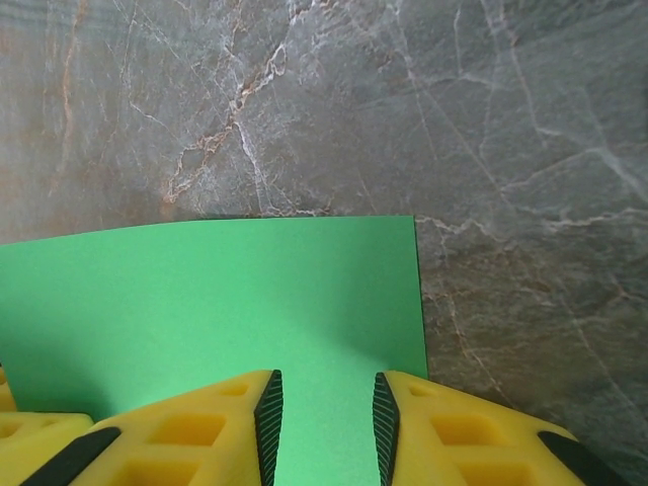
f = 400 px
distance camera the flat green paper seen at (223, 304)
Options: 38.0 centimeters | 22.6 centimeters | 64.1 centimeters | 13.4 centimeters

13.4 centimeters

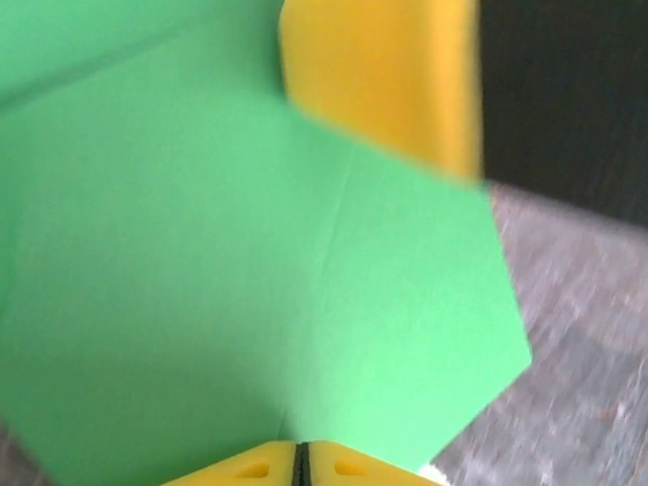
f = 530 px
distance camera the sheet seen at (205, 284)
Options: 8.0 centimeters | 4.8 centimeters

8.0 centimeters

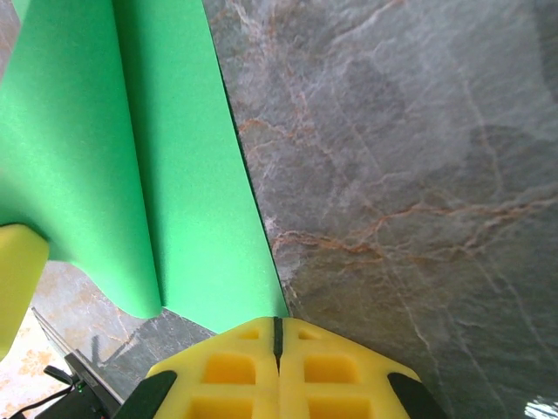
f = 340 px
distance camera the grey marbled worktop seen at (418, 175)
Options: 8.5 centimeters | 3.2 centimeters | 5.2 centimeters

5.2 centimeters

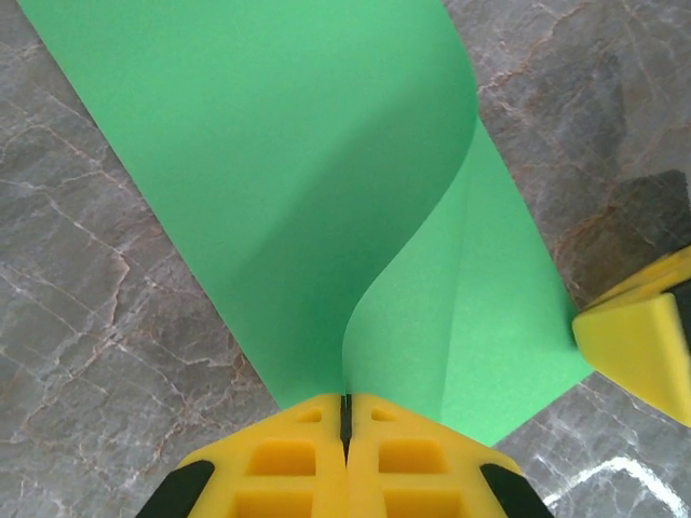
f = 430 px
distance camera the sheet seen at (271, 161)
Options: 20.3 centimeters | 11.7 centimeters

11.7 centimeters

